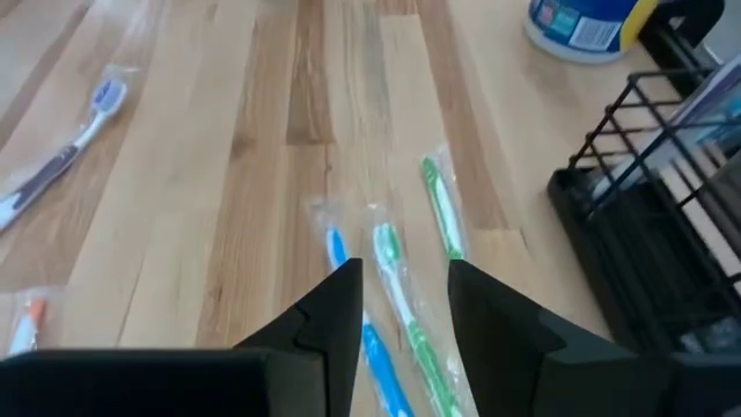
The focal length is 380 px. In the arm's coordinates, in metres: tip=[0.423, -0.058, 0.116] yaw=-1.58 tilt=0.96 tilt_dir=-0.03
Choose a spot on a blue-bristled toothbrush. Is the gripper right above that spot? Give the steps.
Blue-bristled toothbrush: pixel (382, 365)
Spot straight below the gripper: (384, 366)
Error right in the picture ~ -0.001 m
Error up in the picture ~ 0.001 m
Picture right, in the arm's axes = (cos(yaw), sin(yaw)) = (cos(-1.58), sin(-1.58)) = (-0.009, -1.000)
Picture up, in the arm's axes = (-sin(yaw), cos(yaw)) = (1.000, -0.009)
Move = error right * picture right + error up * picture up = -0.001 * (-0.009, -1.000) + 0.001 * (1.000, -0.009) = (0.001, 0.001) m
Goal = tip + move = (0.423, -0.058) + (0.001, 0.001) = (0.424, -0.057) m
Length of the move = sqrt(0.001**2 + 0.001**2) = 0.001 m
Lined up (within 0.02 m)? 0.001 < 0.02, so yes
